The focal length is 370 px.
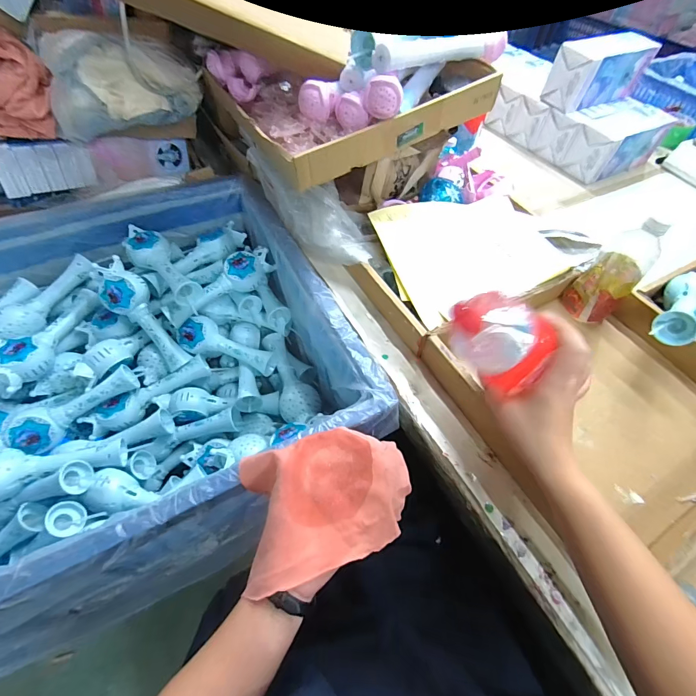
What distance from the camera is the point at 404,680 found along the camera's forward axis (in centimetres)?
37.8

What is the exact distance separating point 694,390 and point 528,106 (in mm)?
767

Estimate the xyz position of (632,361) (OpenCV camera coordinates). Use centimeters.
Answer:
(44.5, 2.1, 57.2)

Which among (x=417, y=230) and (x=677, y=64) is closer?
(x=417, y=230)

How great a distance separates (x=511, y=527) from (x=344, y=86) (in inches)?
25.00

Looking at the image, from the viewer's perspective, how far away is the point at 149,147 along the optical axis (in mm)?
779

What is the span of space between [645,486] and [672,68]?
4.827 feet

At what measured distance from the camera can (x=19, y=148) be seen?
24.64 inches

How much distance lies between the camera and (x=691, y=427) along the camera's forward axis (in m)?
0.511

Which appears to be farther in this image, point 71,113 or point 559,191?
point 559,191

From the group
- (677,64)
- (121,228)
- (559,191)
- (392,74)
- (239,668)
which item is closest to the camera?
(239,668)

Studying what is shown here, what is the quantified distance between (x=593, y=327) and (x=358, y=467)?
47.6cm

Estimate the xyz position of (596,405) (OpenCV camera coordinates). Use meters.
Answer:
(0.351, 0.081, 0.517)

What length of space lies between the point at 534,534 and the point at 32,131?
3.159ft

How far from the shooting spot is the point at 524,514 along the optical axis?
43.3 centimetres

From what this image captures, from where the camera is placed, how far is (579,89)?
81.3cm

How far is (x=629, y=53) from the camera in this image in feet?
2.643

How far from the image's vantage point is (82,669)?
2.682ft

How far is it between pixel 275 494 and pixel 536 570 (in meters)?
0.298

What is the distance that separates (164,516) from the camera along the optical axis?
1.277 feet

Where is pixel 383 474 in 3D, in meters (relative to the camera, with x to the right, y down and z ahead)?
(0.039, 0.138, 0.400)

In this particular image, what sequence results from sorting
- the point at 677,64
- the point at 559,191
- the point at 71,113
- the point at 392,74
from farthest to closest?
the point at 677,64 > the point at 559,191 > the point at 71,113 > the point at 392,74
